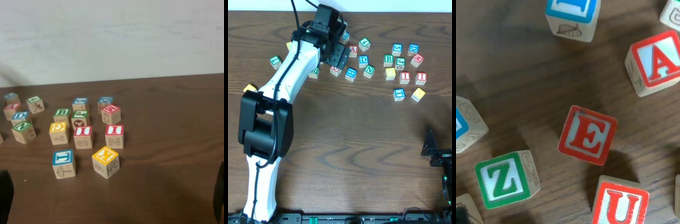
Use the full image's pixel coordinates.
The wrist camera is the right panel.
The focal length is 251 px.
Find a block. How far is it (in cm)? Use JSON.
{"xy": [661, 64], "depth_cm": 15.0}
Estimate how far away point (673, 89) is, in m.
0.180
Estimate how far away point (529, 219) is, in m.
0.182
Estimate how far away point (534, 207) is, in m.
0.182
